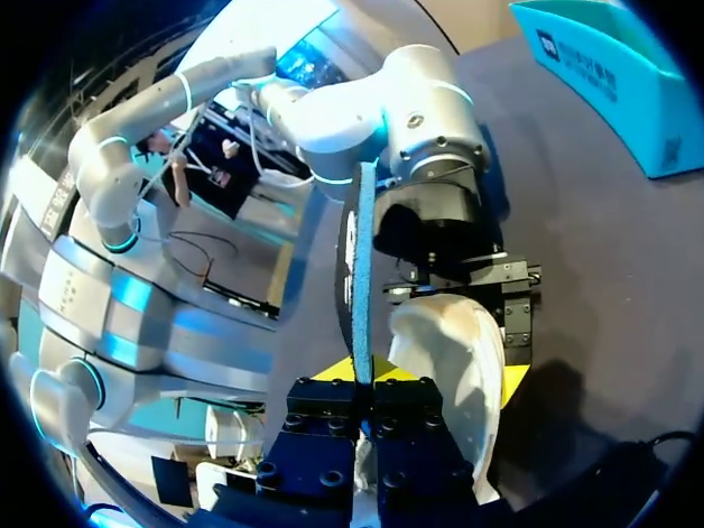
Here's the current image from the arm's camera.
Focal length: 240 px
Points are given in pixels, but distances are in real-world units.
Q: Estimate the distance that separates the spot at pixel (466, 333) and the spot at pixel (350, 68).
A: 206.4 cm.
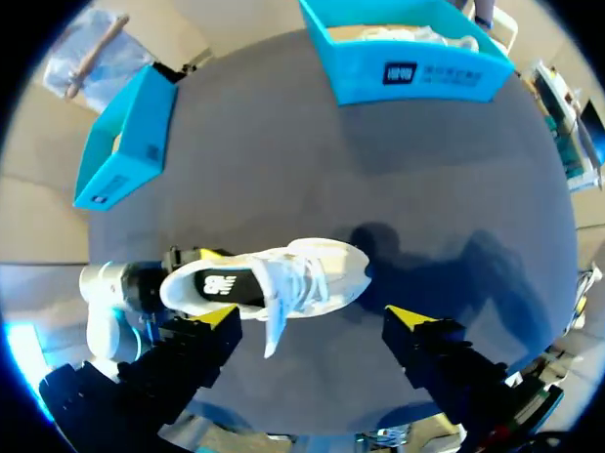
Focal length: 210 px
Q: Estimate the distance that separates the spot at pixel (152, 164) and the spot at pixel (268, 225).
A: 31.8 cm.
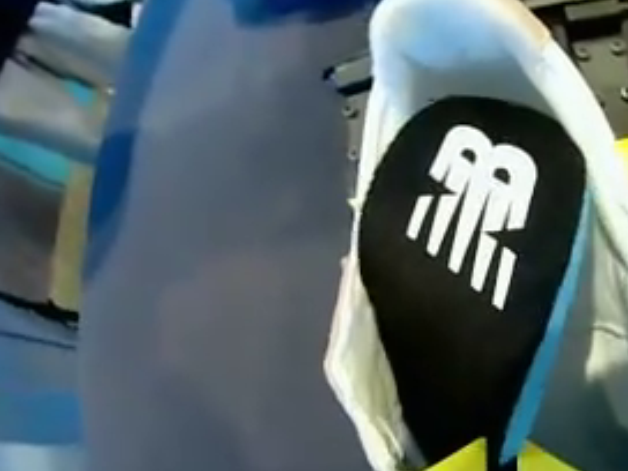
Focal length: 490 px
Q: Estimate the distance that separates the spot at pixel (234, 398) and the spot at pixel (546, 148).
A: 22.5 cm.
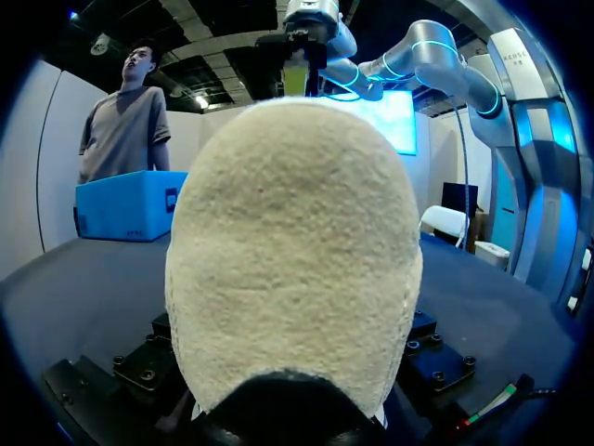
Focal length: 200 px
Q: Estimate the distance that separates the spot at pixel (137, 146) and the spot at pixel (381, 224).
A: 100.2 cm.
